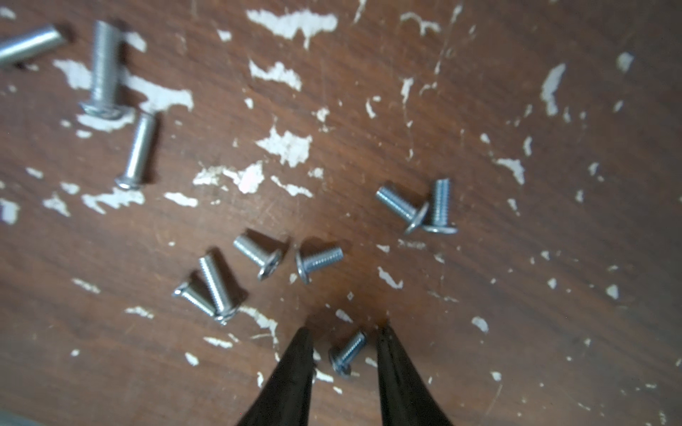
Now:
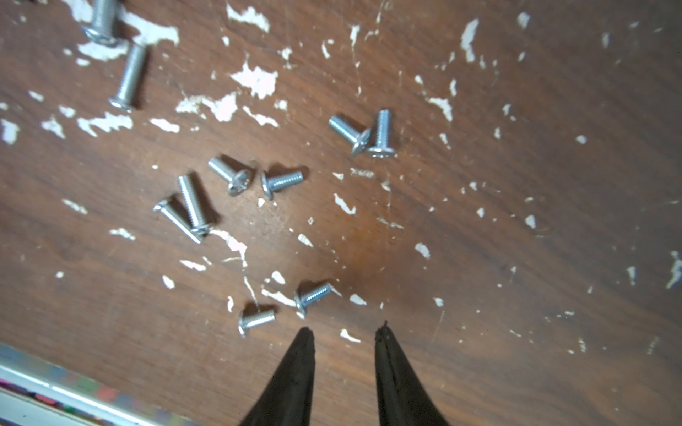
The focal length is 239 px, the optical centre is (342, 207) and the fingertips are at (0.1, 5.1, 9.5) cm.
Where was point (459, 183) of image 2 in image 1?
[528, 252]
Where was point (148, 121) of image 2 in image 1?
[162, 196]
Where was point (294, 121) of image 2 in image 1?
[332, 191]
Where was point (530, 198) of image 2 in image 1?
[614, 266]
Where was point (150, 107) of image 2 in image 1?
[163, 180]
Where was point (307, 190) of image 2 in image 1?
[346, 264]
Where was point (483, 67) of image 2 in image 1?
[568, 121]
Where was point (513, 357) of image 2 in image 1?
out of view
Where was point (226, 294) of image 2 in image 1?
[256, 370]
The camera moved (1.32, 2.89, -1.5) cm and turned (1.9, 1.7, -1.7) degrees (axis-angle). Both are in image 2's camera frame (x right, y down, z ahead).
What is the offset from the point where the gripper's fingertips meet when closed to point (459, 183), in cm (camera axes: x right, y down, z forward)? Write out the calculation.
Match in image 1: (528, 252)
Lens distortion: small
Corrected for the turn = (528, 252) rotated by (-1.9, -1.7, 1.7) degrees = (517, 264)
Disparity in y = 264 - 183 = 81 px
Pixels from centre = 264 - 207 = 57 px
Depth = (focal length · move down - pixels from centre · move ahead) / disparity = (239 · 2.89 - 57 · (-1.5)) / 81 = (690.71 - (-85.5)) / 81 = 776.21 / 81 = 9.6 cm
Right of the camera = (x - centre x) · depth / focal length = (459 - 342) · 9.6 / 239 = 4.7 cm
Down from the camera = (y - centre y) · depth / focal length = (183 - 207) · 9.6 / 239 = -1.0 cm
Offset = (right, down, depth) - fingertips = (4.7, -1.0, 9.6) - (0.1, 5.1, 9.5) = (4.6, -6.1, 0.1) cm
Between the fingers? no
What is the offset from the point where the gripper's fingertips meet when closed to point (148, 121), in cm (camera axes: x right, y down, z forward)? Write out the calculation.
Match in image 1: (162, 196)
Lens distortion: small
Corrected for the turn = (162, 196) rotated by (-1.9, -1.7, 1.7) degrees = (151, 198)
Disparity in y = 198 - 121 = 77 px
Pixels from centre = 198 - 207 = -9 px
Depth = (focal length · move down - pixels from centre · move ahead) / disparity = (239 · 2.89 - (-9) · (-1.5)) / 77 = (690.71 - 13.5) / 77 = 677.21 / 77 = 8.8 cm
Right of the camera ≈ -7.2 cm
Down from the camera ≈ -2.9 cm
Offset = (right, down, depth) - fingertips = (-7.2, -2.9, 8.8) - (0.1, 5.1, 9.5) = (-7.3, -8.0, -0.7) cm
Between the fingers? no
